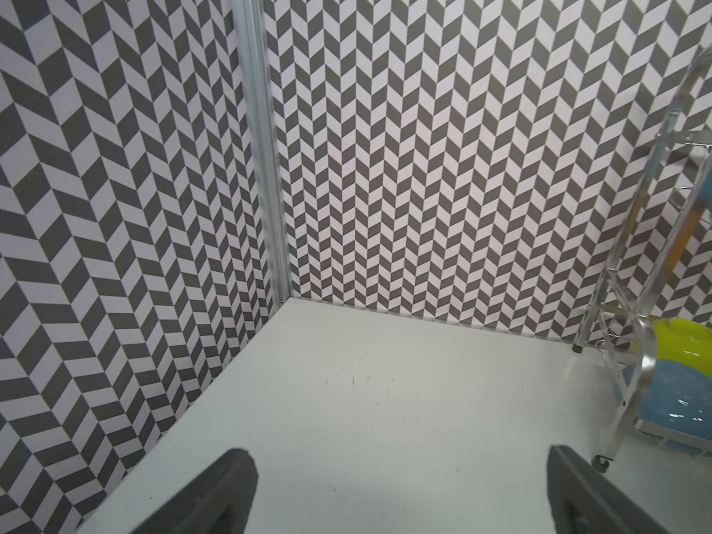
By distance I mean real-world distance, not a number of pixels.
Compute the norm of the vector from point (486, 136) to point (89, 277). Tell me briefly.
Going straight from point (486, 136) to point (89, 277) covers 517 millimetres.
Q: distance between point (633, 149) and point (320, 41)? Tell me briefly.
The distance separating point (633, 149) and point (320, 41) is roughly 472 millimetres.
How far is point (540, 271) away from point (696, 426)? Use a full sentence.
Point (696, 426) lies at a distance from point (540, 271) of about 273 millimetres.
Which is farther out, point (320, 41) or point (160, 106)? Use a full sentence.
Of point (320, 41) and point (160, 106), the one with the larger depth is point (320, 41).
